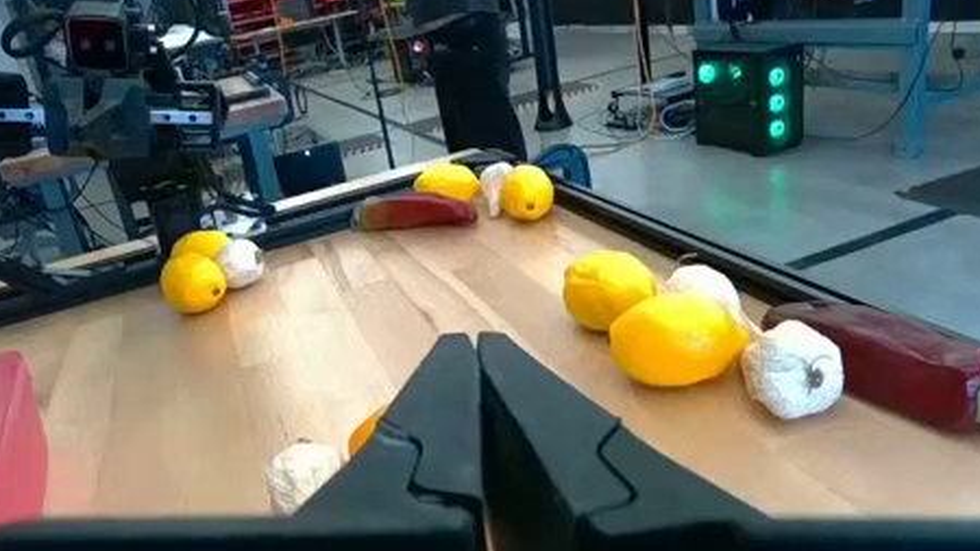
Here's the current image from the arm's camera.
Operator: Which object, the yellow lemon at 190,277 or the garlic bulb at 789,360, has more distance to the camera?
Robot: the yellow lemon
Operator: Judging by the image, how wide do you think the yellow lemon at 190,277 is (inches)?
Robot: 2.2 inches
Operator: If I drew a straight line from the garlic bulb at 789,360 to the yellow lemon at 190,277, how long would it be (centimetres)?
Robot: 46.1 centimetres
